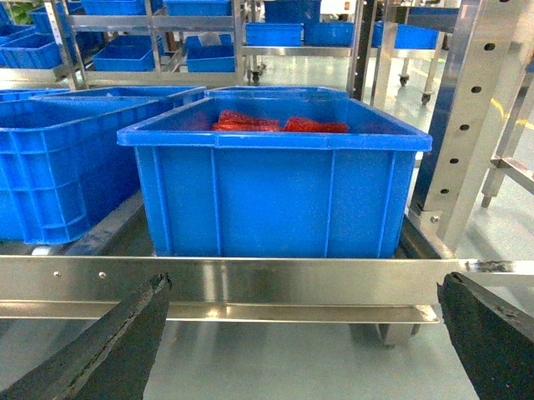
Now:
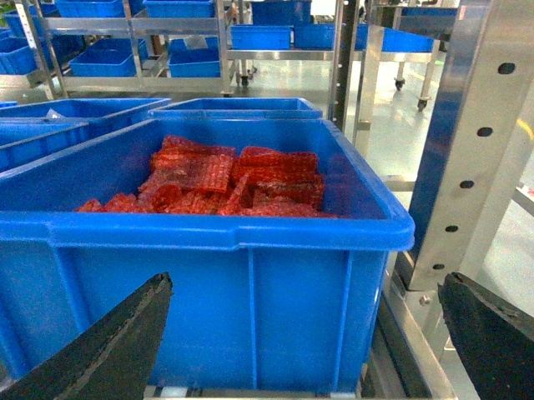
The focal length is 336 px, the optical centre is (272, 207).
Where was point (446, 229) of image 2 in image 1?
[450, 161]
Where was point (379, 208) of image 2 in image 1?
[409, 132]
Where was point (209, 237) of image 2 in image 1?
[312, 142]
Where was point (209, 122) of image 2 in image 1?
[256, 100]
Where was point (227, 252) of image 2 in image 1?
[321, 151]
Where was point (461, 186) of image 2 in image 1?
[461, 128]
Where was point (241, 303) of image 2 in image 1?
[322, 192]
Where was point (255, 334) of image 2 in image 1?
[328, 216]
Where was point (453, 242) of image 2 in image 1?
[455, 172]
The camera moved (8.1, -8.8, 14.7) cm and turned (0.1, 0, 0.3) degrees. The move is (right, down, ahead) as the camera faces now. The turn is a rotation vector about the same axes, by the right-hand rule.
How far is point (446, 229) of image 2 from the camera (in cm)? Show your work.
Same point in image 1: (450, 161)
Lens distortion: small
Corrected for the turn = (450, 161) rotated by (-0.1, 0, -0.3) degrees = (450, 161)
Parallax in y = 161 - 229 = -68 px
Pixels from centre = 161 - 207 = -46 px
Depth = (focal length * move down - pixels from centre * move ahead) / parallax = (336 * (-8.8) - (-46) * 14.7) / (-68) = (-2956.8 - (-676.2)) / (-68) = -2280.6 / (-68) = 33.5 cm
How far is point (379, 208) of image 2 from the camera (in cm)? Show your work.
Same point in image 1: (409, 132)
Lens distortion: small
Corrected for the turn = (409, 132) rotated by (-0.1, 0, -0.3) degrees = (409, 132)
Parallax in y = 132 - 208 = -76 px
Pixels from centre = 132 - 207 = -75 px
Depth = (focal length * move down - pixels from centre * move ahead) / parallax = (336 * (-8.8) - (-75) * 14.7) / (-76) = (-2956.8 - (-1102.5)) / (-76) = -1854.3 / (-76) = 24.4 cm
